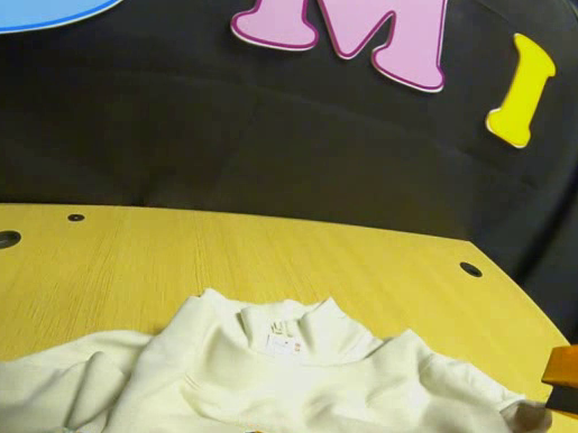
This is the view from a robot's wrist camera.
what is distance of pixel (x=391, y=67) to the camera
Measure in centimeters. Around 47.0 cm.
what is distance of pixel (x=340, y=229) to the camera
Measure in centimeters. Around 65.7 cm.
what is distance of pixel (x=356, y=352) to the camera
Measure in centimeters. Around 34.2 cm.
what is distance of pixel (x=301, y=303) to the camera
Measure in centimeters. Around 42.1 cm.
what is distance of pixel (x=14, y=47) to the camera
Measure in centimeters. Around 32.6 cm.
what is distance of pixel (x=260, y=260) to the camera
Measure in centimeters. Around 48.6 cm.
